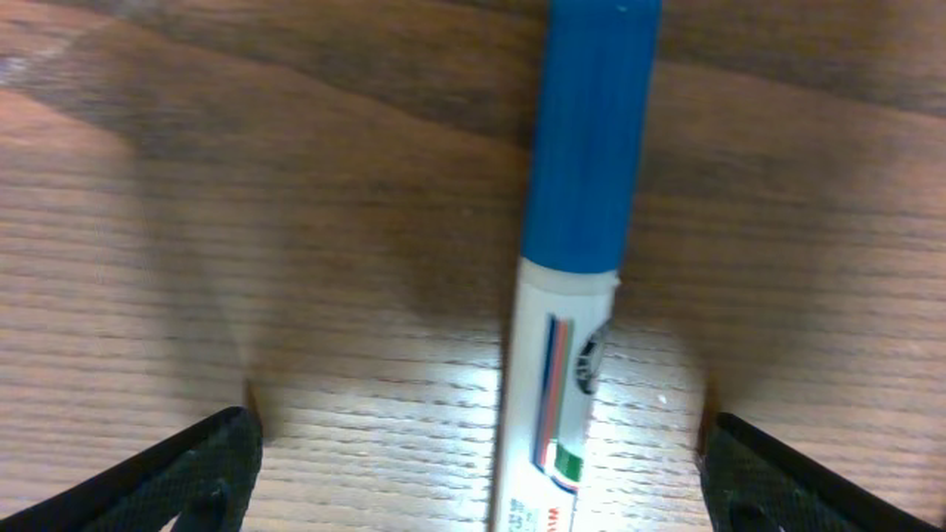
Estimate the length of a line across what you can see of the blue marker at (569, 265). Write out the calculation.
True span ~ 1.4 cm
Edge pixels: (522, 259), (616, 271)
Span in pixels = sqrt((616 - 522)**2 + (271 - 259)**2) = 95 px
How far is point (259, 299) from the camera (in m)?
0.090
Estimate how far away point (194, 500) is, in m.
0.076
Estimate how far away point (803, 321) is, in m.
0.088
